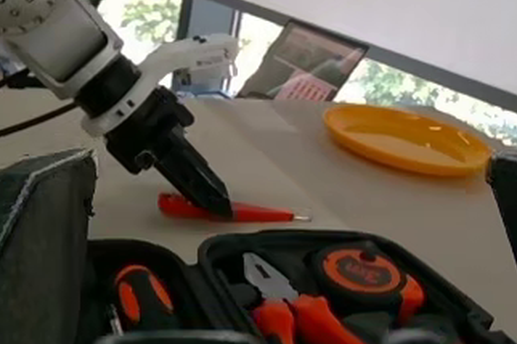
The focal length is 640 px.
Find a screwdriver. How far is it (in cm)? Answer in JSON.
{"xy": [143, 299], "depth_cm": 31.1}
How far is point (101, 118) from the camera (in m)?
0.411
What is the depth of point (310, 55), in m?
1.183
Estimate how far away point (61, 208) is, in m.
0.084
